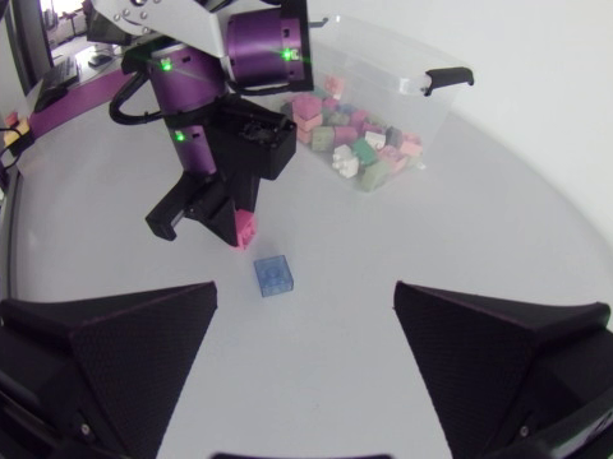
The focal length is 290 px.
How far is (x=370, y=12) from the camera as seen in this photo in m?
0.601

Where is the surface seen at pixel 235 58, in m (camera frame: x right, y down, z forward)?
(-0.045, -0.108, 0.157)

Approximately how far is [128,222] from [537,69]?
74.8 cm

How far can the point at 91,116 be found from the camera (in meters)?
0.480

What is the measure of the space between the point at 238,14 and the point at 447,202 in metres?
0.358

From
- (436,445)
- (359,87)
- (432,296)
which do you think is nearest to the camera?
(432,296)

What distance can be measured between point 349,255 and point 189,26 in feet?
0.870

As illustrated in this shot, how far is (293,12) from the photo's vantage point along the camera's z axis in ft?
0.474

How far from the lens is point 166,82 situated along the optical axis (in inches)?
6.50

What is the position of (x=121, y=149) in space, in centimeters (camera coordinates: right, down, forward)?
(-31.4, -13.1, 40.9)

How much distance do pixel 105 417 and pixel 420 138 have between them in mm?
396

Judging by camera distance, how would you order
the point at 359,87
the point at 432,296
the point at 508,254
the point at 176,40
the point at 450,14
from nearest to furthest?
the point at 432,296
the point at 176,40
the point at 359,87
the point at 508,254
the point at 450,14

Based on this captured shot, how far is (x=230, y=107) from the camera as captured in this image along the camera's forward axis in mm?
194

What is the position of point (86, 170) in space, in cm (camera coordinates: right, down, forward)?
(-36.6, -9.3, 37.4)

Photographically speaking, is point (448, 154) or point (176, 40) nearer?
point (176, 40)

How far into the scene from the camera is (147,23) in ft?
0.405

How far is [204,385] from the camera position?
21.9 cm

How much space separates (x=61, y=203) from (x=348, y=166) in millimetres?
434

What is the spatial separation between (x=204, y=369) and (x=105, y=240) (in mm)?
206

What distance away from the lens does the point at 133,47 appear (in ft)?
0.496

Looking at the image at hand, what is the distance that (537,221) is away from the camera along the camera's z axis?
14.94 inches

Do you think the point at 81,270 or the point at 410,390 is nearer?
the point at 410,390
